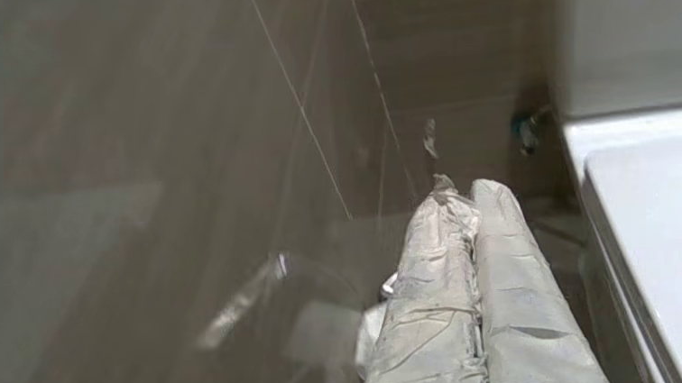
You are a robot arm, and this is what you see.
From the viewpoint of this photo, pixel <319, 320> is 58.3cm away.
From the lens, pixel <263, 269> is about 47.1cm away.
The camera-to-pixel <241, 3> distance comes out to 49.2cm.
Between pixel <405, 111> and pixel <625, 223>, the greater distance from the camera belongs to pixel <405, 111>.
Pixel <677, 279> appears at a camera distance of 49.9cm.
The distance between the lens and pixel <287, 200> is 53.7cm.
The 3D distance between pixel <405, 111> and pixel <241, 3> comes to 58.4cm.
